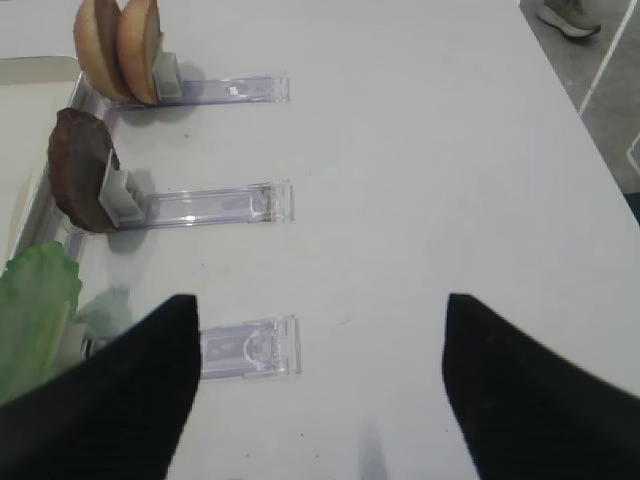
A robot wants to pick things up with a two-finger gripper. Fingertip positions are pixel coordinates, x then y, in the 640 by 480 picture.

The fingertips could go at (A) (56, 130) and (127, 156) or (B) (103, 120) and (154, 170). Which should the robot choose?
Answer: A

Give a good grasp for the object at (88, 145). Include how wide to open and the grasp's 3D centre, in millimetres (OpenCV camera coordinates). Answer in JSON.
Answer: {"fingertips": [[38, 161], [123, 155]], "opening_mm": 58, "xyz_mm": [-170, -47, 345]}

